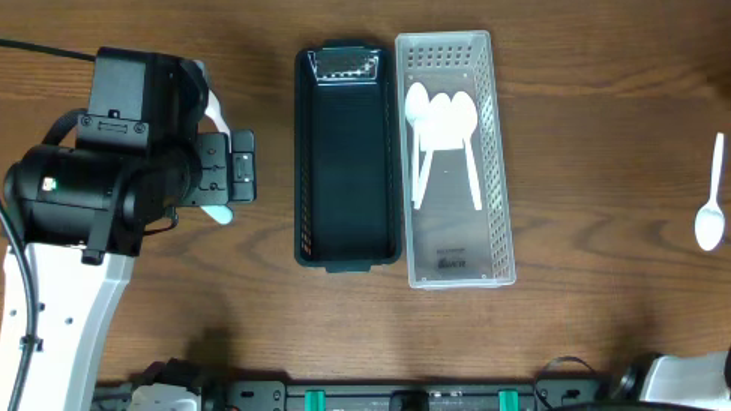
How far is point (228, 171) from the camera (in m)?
0.60
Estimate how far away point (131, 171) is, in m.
0.43
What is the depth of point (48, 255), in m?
0.41
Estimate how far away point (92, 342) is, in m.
0.42
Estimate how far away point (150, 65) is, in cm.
48.1
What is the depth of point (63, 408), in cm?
39.8
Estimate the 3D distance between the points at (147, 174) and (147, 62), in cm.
8.3
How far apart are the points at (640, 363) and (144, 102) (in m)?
0.57
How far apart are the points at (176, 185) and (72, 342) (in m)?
0.16
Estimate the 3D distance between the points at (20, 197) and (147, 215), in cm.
7.6
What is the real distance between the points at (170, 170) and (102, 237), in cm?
11.7
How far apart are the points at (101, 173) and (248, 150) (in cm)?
20.8
